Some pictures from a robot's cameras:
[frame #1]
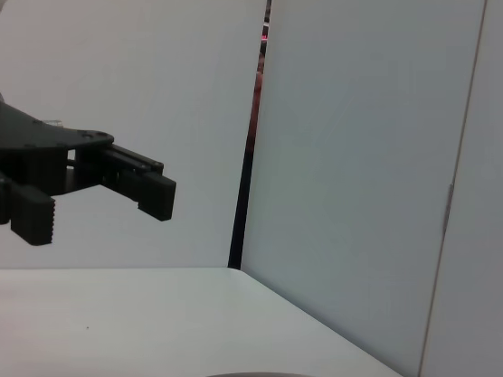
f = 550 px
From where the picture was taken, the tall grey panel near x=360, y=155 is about 64.5 cm away.
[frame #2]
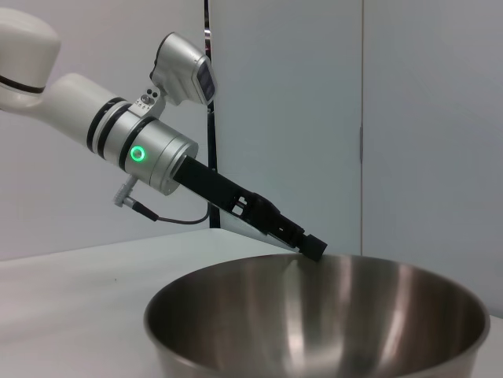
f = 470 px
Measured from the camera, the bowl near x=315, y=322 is 41.0 cm away.
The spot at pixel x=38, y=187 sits 78.0 cm from the camera.
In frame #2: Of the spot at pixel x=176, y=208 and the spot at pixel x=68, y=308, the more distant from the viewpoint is the spot at pixel x=176, y=208.
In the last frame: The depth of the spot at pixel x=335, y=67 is 66.5 cm.
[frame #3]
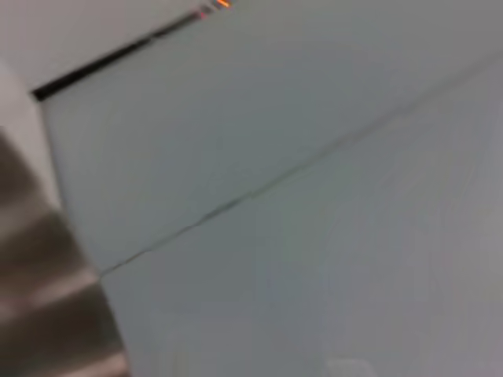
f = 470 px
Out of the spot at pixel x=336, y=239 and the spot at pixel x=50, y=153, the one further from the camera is the spot at pixel x=50, y=153.
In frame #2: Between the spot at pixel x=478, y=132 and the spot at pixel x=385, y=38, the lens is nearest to the spot at pixel x=478, y=132.
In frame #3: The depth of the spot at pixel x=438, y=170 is 49.0 cm.
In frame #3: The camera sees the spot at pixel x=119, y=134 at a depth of 68.4 cm.
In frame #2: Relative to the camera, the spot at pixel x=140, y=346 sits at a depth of 45.9 cm.
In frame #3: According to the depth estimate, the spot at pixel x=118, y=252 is 54.6 cm from the camera.
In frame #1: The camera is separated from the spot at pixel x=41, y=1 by 68.6 cm.
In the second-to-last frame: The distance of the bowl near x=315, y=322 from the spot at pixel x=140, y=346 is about 17.2 cm.
